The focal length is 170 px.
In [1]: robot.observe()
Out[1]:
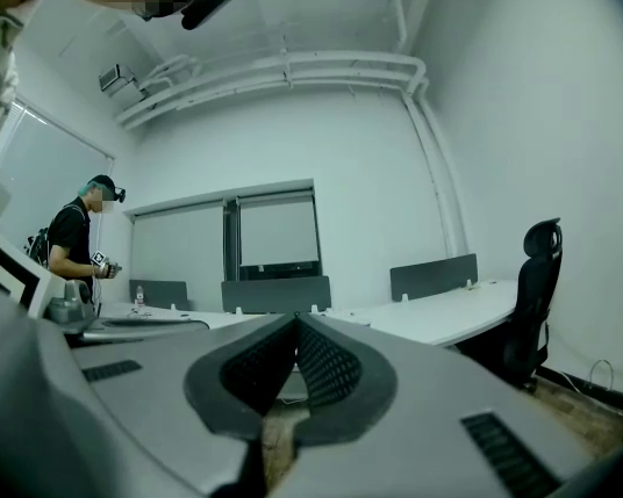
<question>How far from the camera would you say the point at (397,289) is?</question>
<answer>Around 1.19 m.</answer>
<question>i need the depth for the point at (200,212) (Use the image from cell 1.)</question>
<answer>Around 1.48 m.</answer>
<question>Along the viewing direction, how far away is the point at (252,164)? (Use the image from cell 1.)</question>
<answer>Around 1.38 m.</answer>
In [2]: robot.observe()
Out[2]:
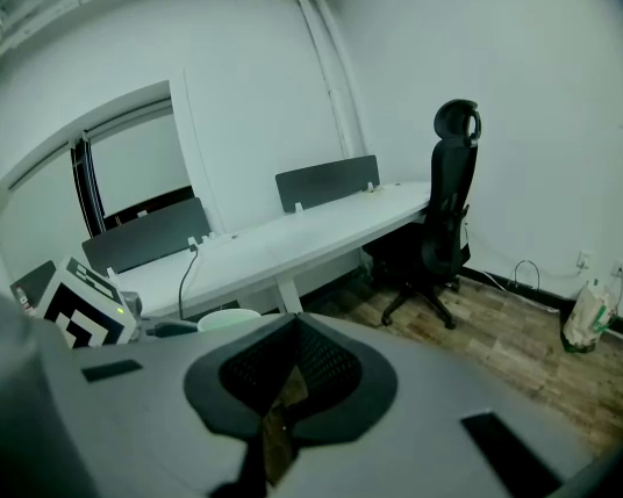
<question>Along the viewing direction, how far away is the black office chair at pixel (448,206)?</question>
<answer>Around 0.75 m.</answer>
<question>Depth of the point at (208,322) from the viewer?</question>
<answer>Around 0.18 m.</answer>
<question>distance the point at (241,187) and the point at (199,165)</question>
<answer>Around 0.28 m.</answer>
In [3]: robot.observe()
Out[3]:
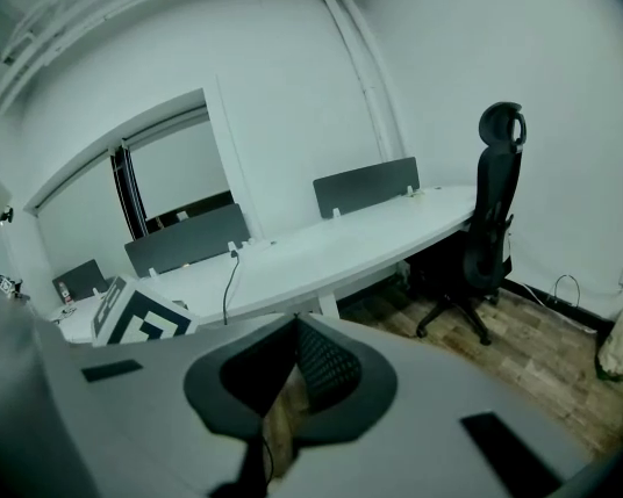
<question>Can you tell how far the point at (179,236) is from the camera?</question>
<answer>Around 0.84 m.</answer>
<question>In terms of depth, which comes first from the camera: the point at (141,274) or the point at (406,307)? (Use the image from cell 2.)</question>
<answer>The point at (141,274).</answer>
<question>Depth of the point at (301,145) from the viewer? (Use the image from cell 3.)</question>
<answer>Around 0.97 m.</answer>
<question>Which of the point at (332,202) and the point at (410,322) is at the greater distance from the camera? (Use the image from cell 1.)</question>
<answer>The point at (332,202).</answer>
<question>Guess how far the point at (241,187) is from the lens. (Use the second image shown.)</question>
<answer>Around 0.96 m.</answer>
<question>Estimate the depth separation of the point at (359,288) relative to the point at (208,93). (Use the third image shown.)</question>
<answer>Around 0.70 m.</answer>
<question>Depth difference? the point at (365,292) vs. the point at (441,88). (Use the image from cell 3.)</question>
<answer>Around 0.71 m.</answer>
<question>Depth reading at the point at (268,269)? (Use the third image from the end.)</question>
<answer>Around 1.50 m.</answer>
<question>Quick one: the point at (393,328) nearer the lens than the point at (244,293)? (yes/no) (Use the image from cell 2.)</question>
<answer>No.</answer>
